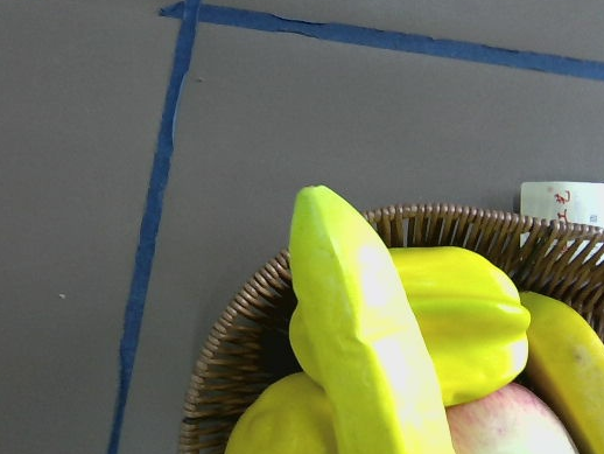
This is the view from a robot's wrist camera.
The distance from the camera to the spot at (506,50) is 0.299 m.
The segment joining the spot at (555,182) and the spot at (97,182) has a length of 0.245 m.
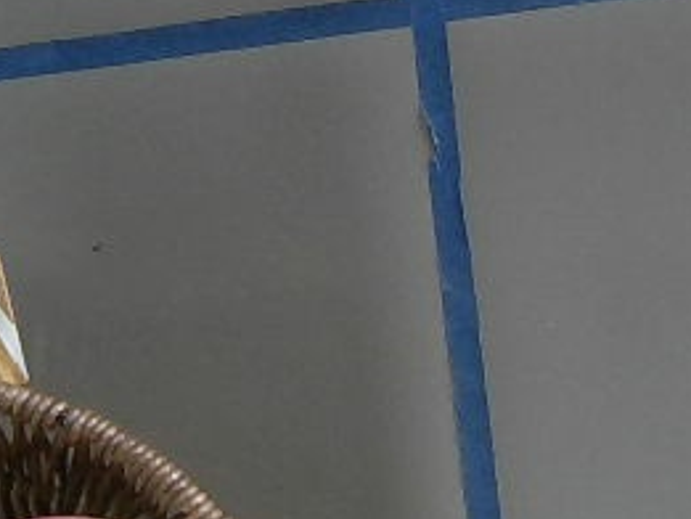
The distance from the camera to the spot at (671,14) is 0.353 m.
The segment joining the spot at (612,170) and the spot at (512,176) has a length of 0.030 m.
